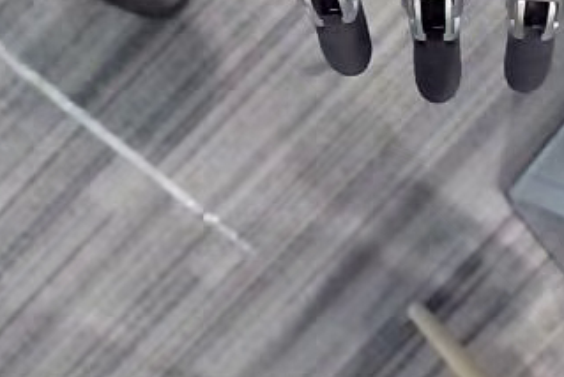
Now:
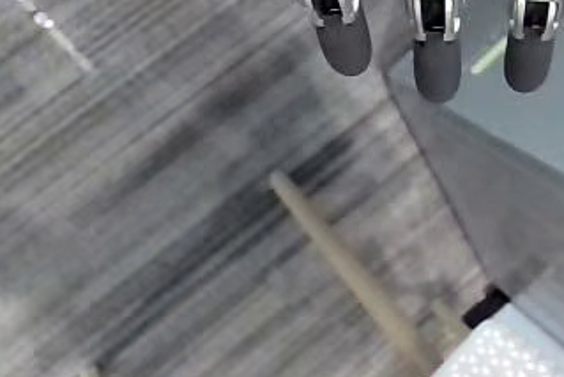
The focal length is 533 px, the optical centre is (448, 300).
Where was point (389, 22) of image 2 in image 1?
[505, 147]
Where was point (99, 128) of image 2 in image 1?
[259, 296]
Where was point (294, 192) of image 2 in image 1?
[430, 319]
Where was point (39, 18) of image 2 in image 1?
[207, 217]
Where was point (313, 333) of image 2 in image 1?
out of view
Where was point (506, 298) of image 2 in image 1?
out of view
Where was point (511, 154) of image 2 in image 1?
out of view
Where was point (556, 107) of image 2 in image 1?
out of view
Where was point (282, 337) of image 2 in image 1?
out of view
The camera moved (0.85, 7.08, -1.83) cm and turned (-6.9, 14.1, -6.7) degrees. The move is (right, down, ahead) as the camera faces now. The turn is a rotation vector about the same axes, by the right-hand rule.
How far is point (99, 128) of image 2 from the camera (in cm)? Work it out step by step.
Match in image 1: (259, 296)
Lens distortion: small
With the camera's turn undone = (259, 296) rotated by (6.9, -14.1, 6.7) degrees = (97, 193)
Shift in y = 193 − 128 = 65 px
Pixels from centre = 193 − 300 = -107 px
Depth = (focal length × move down − pixels from centre × move ahead) / shift = (533 × 7.08 − (-107) × (-1.83)) / 65 = (3773.64 − 195.81) / 65 = 3577.83 / 65 = 55.0 cm
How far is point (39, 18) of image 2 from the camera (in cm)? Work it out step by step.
Match in image 1: (207, 217)
Lens distortion: small
With the camera's turn undone = (207, 217) rotated by (6.9, -14.1, 6.7) degrees = (32, 88)
Shift in y = 88 − 18 = 70 px
Pixels from centre = 88 − 300 = -212 px
Depth = (focal length × move down − pixels from centre × move ahead) / shift = (533 × 7.08 − (-212) × (-1.83)) / 70 = (3773.64 − 387.96) / 70 = 3385.68 / 70 = 48.4 cm
